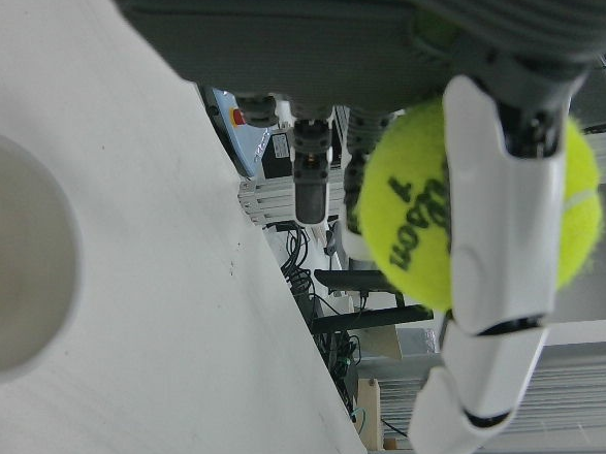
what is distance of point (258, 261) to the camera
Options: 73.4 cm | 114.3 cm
73.4 cm
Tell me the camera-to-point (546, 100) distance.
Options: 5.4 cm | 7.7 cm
7.7 cm
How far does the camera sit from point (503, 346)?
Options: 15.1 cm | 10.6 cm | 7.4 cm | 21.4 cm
10.6 cm
